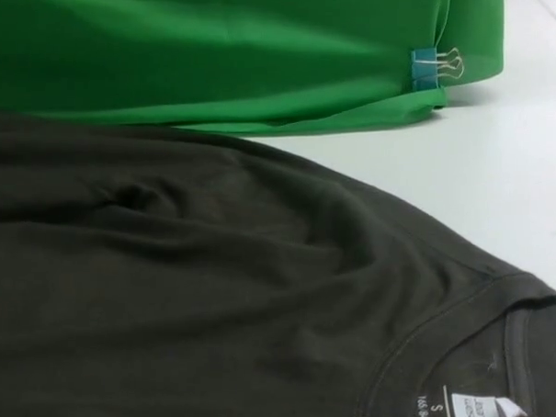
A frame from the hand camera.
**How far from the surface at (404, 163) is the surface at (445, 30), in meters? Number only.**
0.137

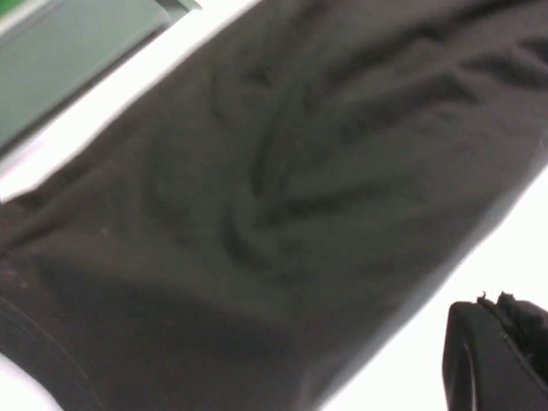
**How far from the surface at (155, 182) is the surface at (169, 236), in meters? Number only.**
0.042

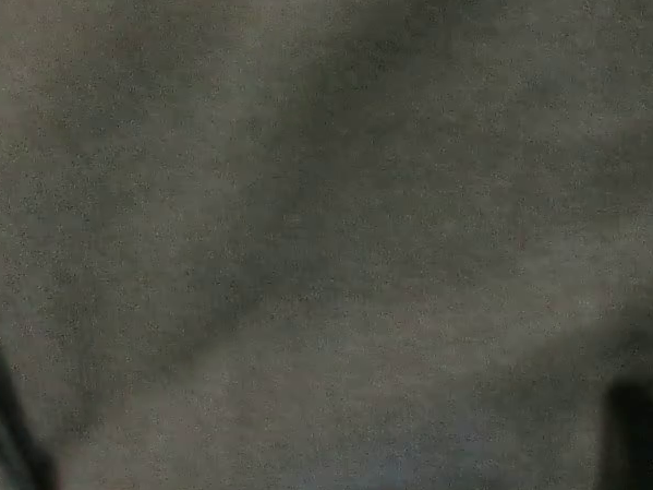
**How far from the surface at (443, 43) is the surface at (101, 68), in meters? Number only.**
0.036

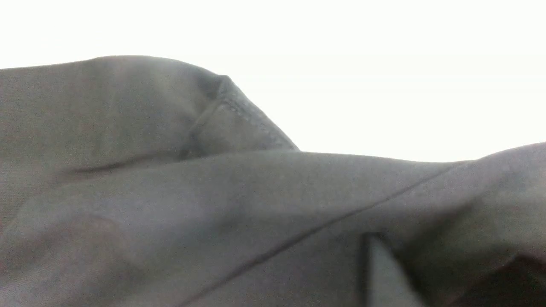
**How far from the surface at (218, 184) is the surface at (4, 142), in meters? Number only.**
0.127

